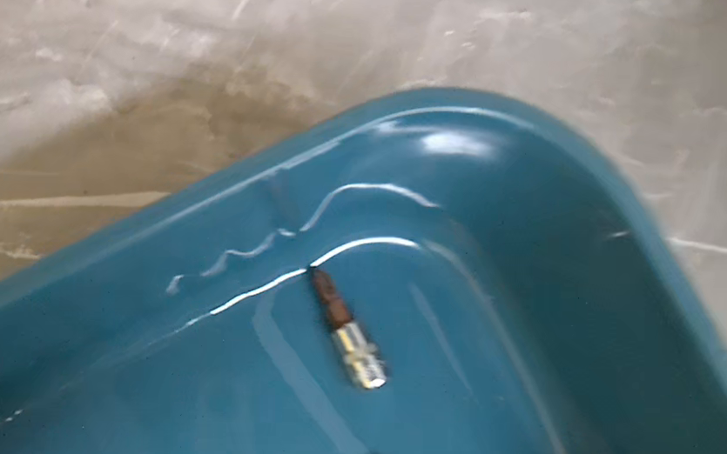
Which sits closer to the camera, the surface at column 35, row 211 or the surface at column 241, row 51, in this frame?
the surface at column 35, row 211
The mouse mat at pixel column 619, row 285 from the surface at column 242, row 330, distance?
not visible
Need depth of the surface at column 440, row 432 from the camera.
about 18.9 cm
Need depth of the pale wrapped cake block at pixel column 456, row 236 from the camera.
not found
